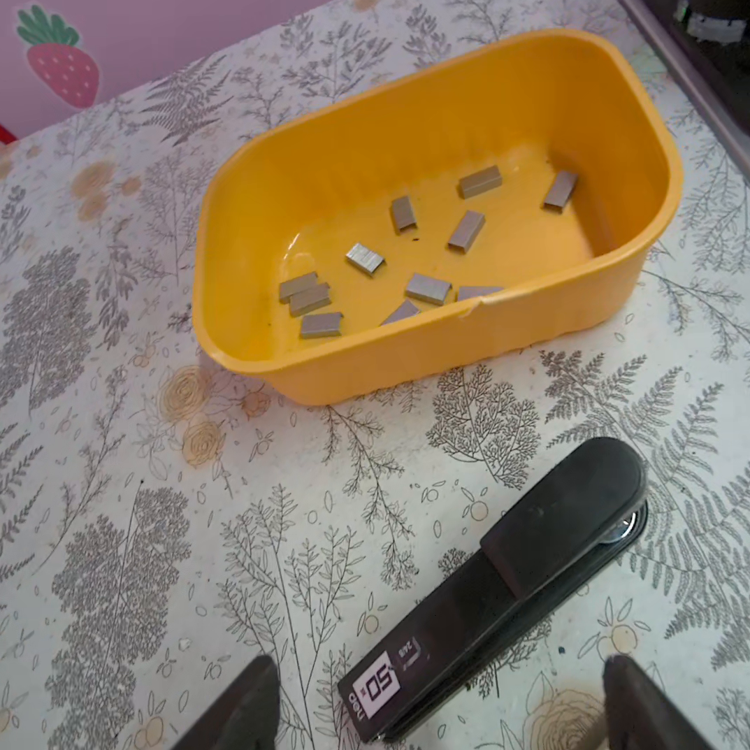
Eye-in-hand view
Input: If a marble started at the black stapler seen at (579, 518) and rolled straight toward the right edge of the photo, would it cross the photo's centre line?
[a] yes [b] no
Output: [b]
Input: Sliding the yellow tray seen at (537, 105) straight sideways out of the frame, which way is the longer trip, left or right?
[a] right [b] left
Output: [b]
Input: Suppose you trimmed away the left half of the picture. Would most of the yellow tray seen at (537, 105) remain?
[a] yes [b] no
Output: [a]
